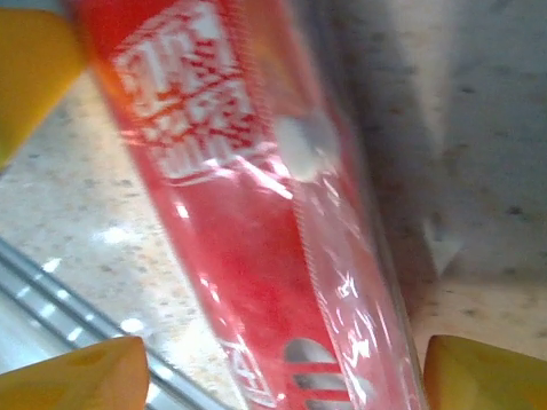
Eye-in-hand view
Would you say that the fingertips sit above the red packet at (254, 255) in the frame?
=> No.
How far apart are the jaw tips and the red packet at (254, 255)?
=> 2.3cm.
